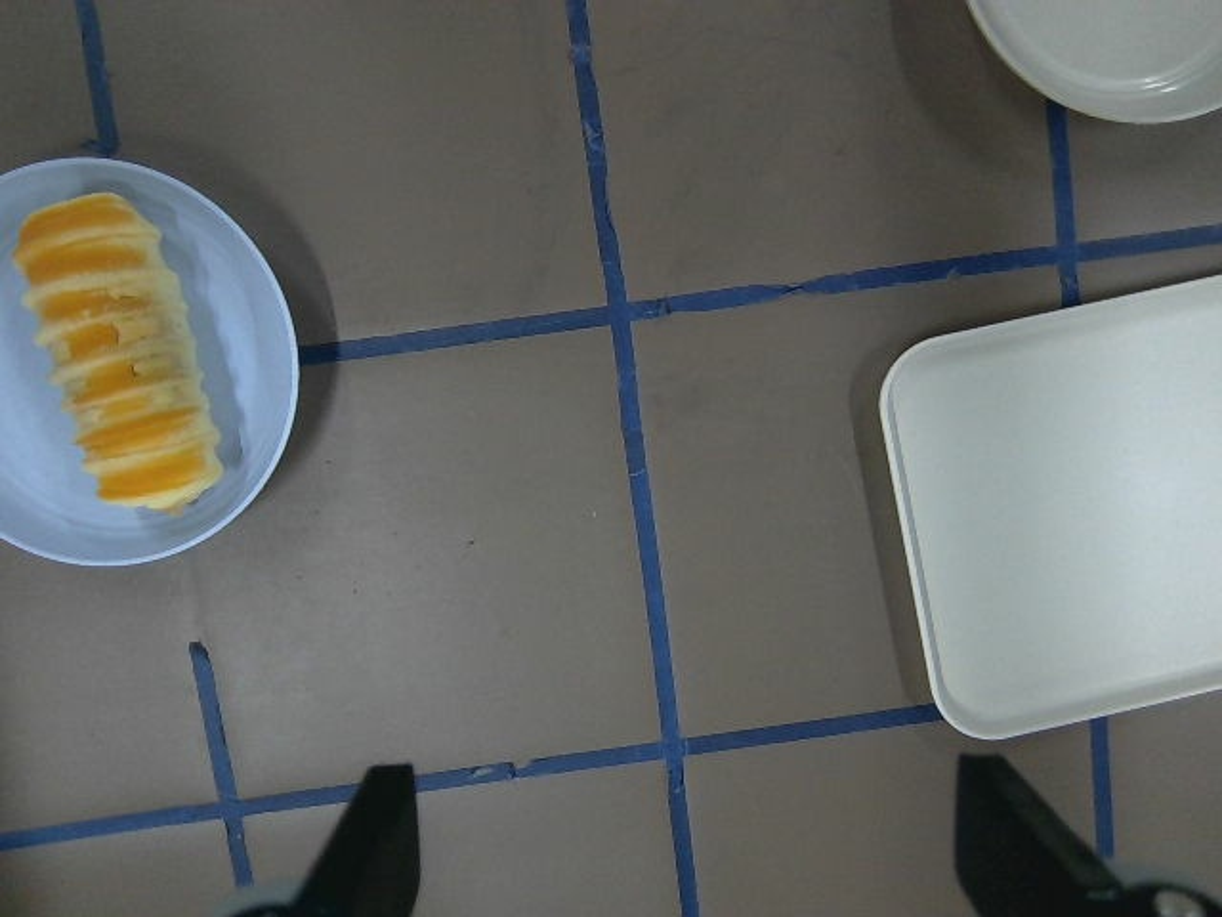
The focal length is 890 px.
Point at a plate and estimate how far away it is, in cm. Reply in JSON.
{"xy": [52, 514], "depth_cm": 45.5}
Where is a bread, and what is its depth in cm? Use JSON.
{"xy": [104, 297], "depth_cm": 41.0}
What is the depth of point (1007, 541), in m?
0.474
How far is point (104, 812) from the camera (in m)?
0.482
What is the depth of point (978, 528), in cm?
47.3
